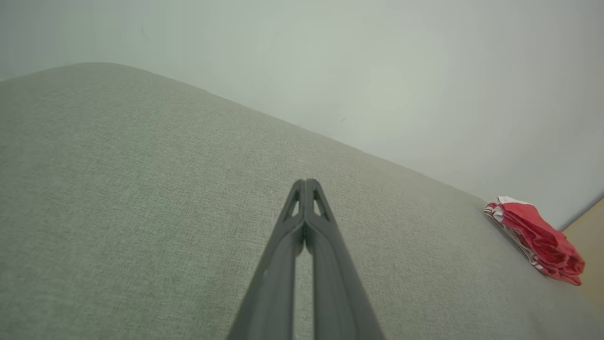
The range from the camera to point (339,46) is 57 centimetres.
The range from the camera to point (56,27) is 52 centimetres.
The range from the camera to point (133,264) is 15 centimetres.
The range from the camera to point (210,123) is 32 centimetres.
